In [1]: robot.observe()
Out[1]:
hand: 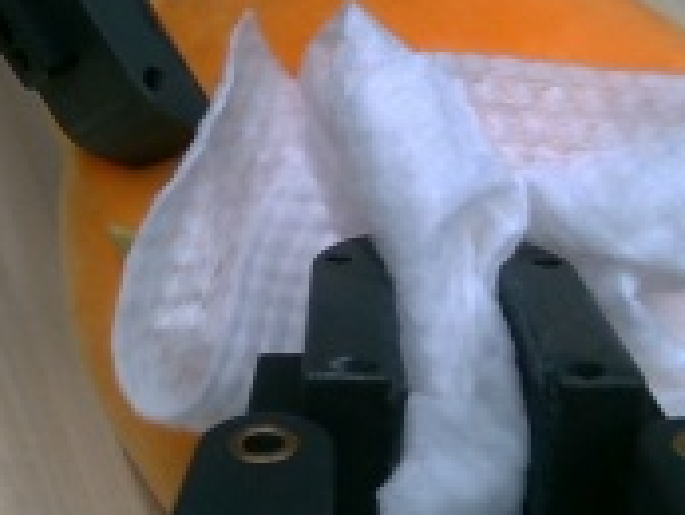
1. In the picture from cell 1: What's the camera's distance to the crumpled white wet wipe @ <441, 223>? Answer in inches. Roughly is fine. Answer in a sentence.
The distance between the camera and the crumpled white wet wipe @ <441, 223> comes out to 4 in.
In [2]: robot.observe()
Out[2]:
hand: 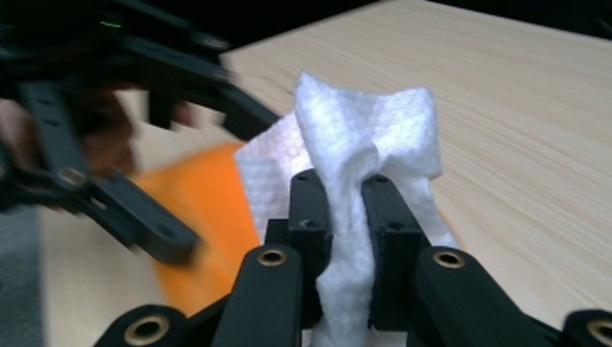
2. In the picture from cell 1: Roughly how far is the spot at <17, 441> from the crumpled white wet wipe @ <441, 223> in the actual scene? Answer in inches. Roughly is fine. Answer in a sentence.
As the crow flies, the spot at <17, 441> to the crumpled white wet wipe @ <441, 223> is 4 in.
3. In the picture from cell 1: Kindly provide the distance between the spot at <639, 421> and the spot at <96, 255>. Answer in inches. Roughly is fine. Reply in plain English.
Straight-line distance, the spot at <639, 421> to the spot at <96, 255>: 3 in.
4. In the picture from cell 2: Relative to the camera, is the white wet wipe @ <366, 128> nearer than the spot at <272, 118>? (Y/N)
Y.
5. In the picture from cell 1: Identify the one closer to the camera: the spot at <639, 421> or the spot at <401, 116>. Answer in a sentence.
Of the spot at <639, 421> and the spot at <401, 116>, nearest the camera position is the spot at <639, 421>.
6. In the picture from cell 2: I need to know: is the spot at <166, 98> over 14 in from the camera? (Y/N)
N.
